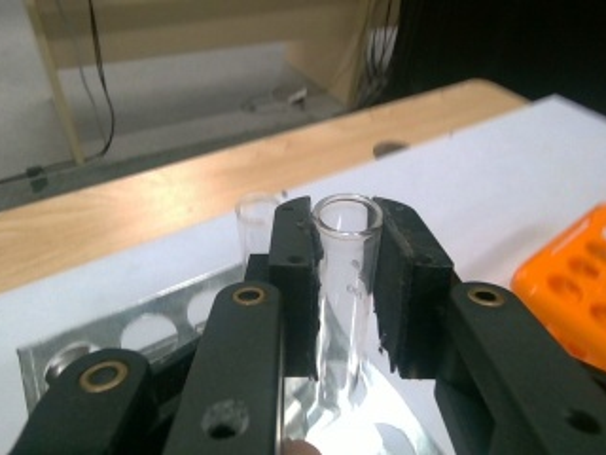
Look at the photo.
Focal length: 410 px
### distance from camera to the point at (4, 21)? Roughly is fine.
Around 2.42m.

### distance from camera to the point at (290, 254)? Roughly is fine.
Around 0.08m.

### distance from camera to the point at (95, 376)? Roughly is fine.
Around 0.06m.

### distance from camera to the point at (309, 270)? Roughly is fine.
Around 0.08m.

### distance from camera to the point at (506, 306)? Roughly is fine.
Around 0.07m.

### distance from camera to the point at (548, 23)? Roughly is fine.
Around 1.06m.

